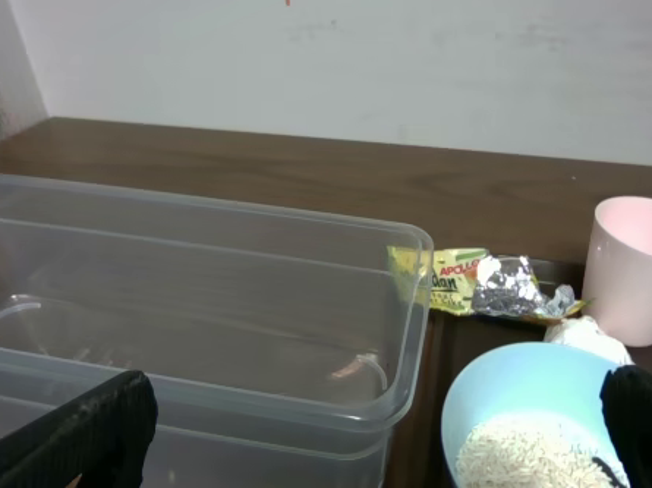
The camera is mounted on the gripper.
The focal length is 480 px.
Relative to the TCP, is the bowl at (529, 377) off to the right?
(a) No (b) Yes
b
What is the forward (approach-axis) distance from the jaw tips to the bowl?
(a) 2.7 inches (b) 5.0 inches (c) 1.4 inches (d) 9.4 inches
b
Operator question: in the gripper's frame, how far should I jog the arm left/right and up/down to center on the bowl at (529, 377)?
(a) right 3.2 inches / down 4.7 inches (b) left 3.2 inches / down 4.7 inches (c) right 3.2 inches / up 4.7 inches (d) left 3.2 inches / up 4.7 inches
a
